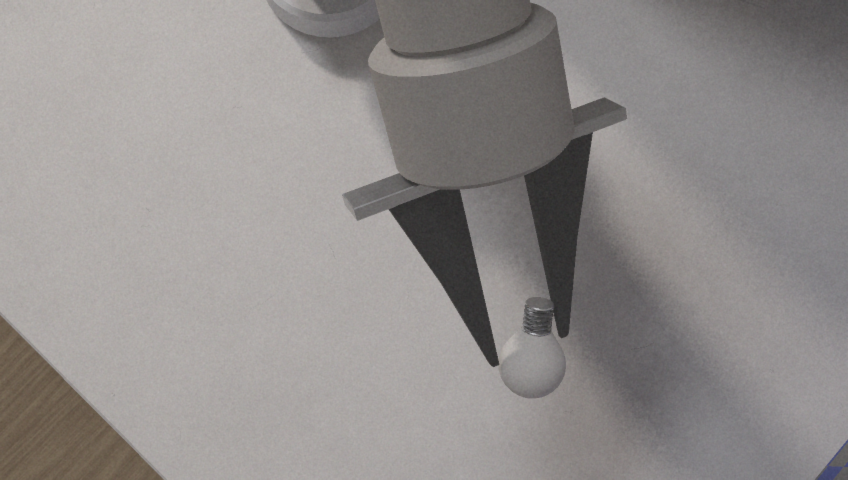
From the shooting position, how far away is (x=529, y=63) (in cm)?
36.0

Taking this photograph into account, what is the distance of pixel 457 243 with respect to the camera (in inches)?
16.37

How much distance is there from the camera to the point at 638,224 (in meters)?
0.697

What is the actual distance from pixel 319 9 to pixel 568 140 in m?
0.354

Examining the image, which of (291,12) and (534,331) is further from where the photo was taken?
(291,12)

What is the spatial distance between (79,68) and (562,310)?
0.444 metres

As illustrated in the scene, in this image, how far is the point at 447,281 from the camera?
0.422 meters

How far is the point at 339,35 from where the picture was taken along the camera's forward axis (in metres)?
0.718

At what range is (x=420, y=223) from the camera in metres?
0.405

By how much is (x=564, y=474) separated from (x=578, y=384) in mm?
62

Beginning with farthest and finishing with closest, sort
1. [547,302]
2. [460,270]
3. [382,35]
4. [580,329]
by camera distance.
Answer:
[382,35]
[580,329]
[547,302]
[460,270]

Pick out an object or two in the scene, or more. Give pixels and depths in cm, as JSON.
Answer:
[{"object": "bulb", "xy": [533, 353], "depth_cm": 44.7}]

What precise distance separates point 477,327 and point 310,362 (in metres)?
0.261

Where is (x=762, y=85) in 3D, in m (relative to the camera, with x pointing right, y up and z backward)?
(0.250, 0.114, -0.719)

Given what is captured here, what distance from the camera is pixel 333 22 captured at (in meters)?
0.696

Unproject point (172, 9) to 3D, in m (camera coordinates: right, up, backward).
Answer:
(-0.188, 0.173, -0.728)

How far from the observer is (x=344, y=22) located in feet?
2.292

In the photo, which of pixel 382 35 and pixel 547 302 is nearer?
pixel 547 302
